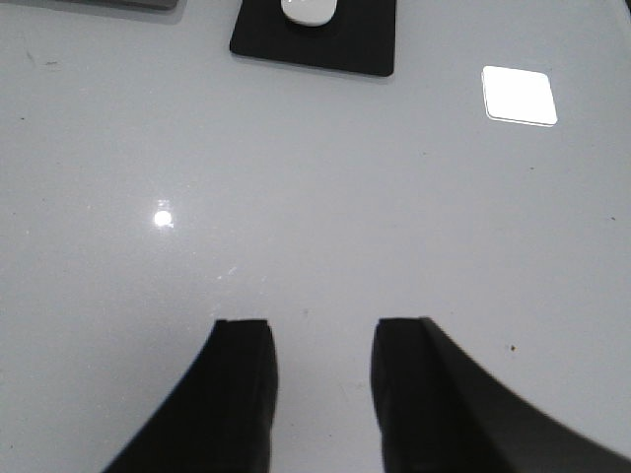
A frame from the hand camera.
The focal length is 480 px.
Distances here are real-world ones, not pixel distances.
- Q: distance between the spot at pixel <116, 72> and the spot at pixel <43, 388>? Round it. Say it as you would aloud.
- twenty-eight centimetres
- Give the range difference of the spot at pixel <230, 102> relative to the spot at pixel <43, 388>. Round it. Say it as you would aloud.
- fourteen centimetres
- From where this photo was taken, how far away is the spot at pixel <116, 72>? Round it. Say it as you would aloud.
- forty-five centimetres
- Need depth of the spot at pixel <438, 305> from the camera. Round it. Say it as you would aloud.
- thirty-six centimetres
